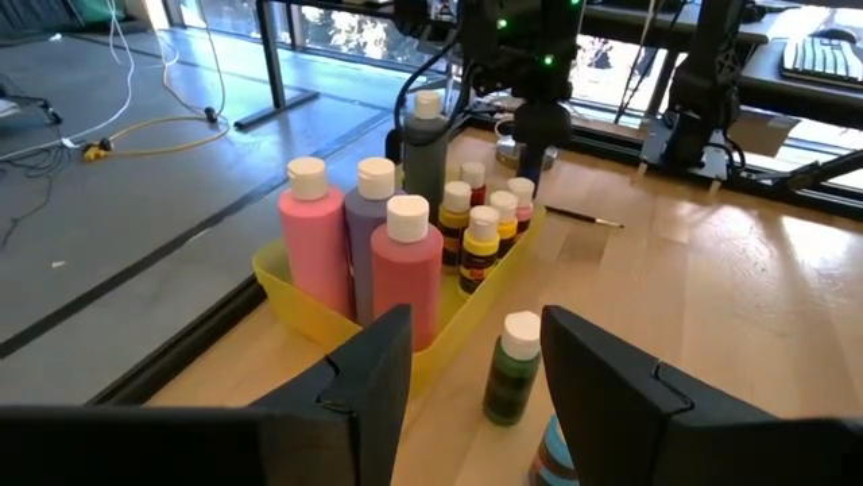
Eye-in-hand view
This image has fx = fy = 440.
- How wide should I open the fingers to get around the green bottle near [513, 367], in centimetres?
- 3.2 cm
